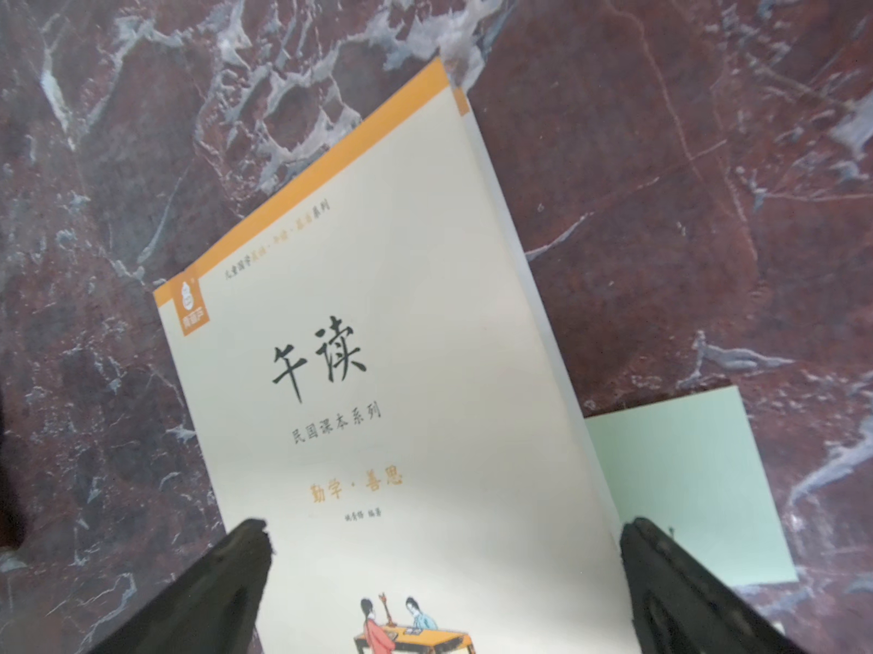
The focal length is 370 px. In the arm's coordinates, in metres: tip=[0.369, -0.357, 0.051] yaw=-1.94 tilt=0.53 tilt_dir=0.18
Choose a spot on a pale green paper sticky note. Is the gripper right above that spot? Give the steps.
Pale green paper sticky note: at (679, 459)
Spot straight below the gripper: (475, 471)
Error right in the image ≈ 0.063 m
Error up in the image ≈ 0.012 m
Image right, in the arm's axes = (cos(yaw), sin(yaw)) = (cos(-1.94), sin(-1.94)) = (-0.361, -0.933)
Image up, in the arm's axes = (-sin(yaw), cos(yaw)) = (0.933, -0.361)
Move = error right * image right + error up * image up = 0.063 * (-0.361, -0.933) + 0.012 * (0.933, -0.361) = (-0.012, -0.063) m
Target = tip + move = (0.369, -0.357) + (-0.012, -0.063) = (0.357, -0.420) m
Length of the move = sqrt((-0.012)^2 + (-0.063)^2) = 0.064 m
Lined up (within 0.02 m)? 0.064 >= 0.02, so no
